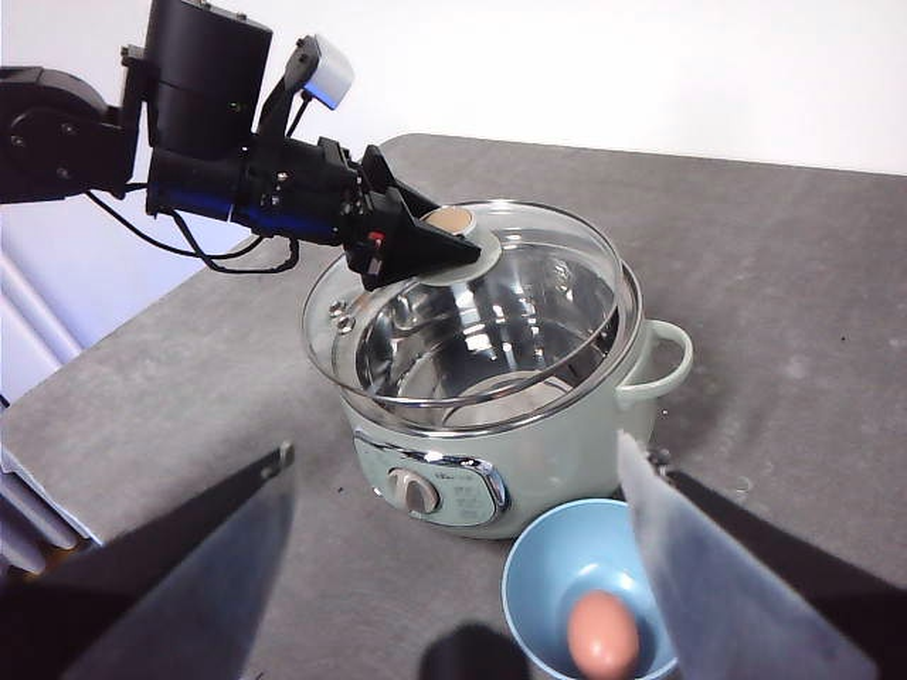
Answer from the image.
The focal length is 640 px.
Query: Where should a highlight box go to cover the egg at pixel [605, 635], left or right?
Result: right
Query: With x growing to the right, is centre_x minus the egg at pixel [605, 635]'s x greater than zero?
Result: no
